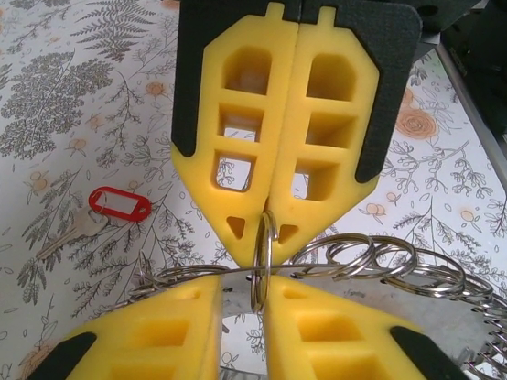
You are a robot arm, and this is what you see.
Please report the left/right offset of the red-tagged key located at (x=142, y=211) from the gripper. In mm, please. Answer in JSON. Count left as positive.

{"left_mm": 73}

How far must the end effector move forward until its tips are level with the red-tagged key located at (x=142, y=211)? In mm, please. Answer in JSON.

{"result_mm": 157}

